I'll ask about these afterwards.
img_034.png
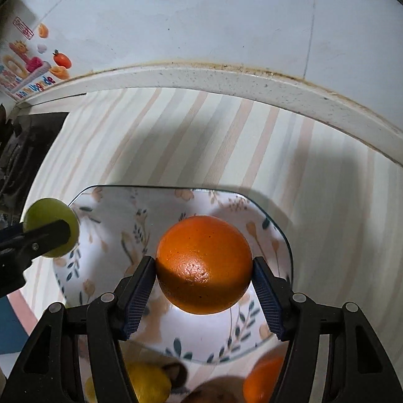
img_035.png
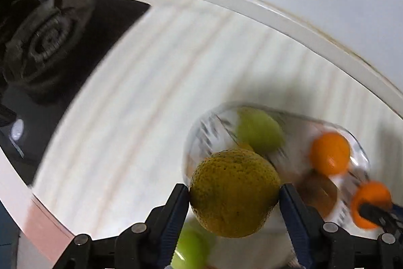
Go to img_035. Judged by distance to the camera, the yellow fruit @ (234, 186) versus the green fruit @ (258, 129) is closer.
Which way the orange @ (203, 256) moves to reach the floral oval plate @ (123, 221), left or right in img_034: left.
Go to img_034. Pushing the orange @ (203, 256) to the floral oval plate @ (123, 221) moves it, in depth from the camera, farther
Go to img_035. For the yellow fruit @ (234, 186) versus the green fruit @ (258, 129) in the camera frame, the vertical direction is down.
